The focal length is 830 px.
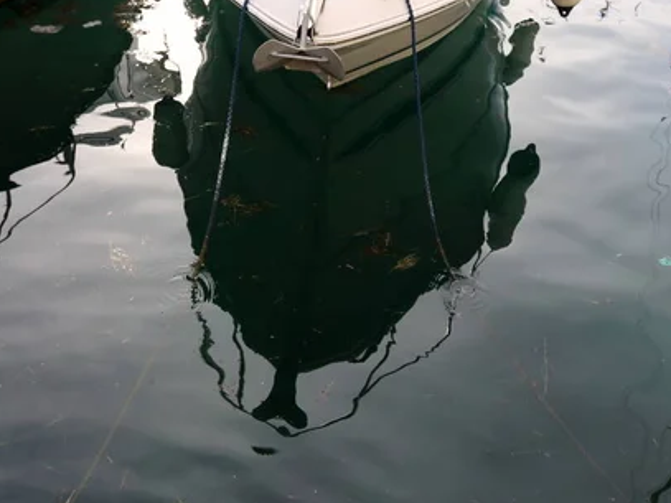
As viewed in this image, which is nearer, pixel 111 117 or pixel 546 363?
pixel 546 363

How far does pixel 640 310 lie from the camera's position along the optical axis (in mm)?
5412

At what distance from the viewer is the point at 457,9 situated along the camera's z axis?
7606 millimetres

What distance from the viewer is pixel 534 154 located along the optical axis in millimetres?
7076

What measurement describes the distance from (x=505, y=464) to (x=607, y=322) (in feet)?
4.76

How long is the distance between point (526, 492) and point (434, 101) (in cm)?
441

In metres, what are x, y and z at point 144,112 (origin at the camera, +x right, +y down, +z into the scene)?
(-1.74, -1.26, 7.61)

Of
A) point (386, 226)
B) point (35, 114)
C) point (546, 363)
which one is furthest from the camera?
point (35, 114)

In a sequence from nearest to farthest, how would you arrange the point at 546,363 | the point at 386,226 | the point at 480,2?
1. the point at 546,363
2. the point at 386,226
3. the point at 480,2

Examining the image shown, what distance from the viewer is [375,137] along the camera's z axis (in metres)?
7.04

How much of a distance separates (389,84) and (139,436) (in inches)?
171

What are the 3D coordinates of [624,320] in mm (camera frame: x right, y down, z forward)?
(1857, 446, 5322)

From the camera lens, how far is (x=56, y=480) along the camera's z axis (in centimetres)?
416

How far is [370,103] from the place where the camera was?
7.41m

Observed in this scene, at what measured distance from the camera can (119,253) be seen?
227 inches

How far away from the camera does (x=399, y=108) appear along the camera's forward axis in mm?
7443

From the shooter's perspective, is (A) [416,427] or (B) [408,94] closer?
(A) [416,427]

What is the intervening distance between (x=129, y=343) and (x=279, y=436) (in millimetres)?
1170

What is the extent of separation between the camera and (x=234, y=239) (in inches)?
233

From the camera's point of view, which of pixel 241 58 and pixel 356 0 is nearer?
pixel 356 0

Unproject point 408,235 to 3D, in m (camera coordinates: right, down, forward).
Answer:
(0.52, -0.12, 5.98)

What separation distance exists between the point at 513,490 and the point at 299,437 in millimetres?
1144

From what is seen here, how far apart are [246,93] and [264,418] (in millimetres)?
3910
